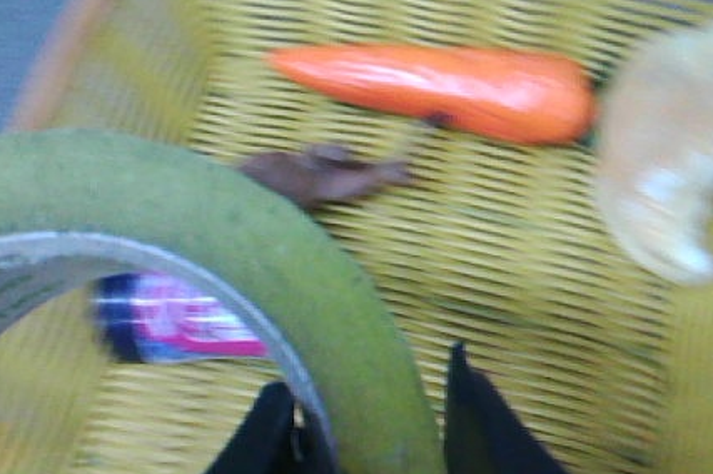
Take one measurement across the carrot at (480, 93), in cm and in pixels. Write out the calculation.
Physical span ≈ 13.2 cm
Edges: (292, 79), (594, 103)
Span in the image = √((594 − 292)² + (103 − 79)²) = 303 px
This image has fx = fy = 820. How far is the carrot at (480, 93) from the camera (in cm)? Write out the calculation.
Depth = focal length × physical span ÷ span in the image = 820 × 13.2 ÷ 303 = 35.7 cm
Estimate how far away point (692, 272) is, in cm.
31.2
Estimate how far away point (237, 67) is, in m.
0.390
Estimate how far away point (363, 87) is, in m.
0.361
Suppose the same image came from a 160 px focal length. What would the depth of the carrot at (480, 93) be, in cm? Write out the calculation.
Depth = focal length × physical span ÷ span in the image = 160 × 13.2 ÷ 303 = 7.0 cm
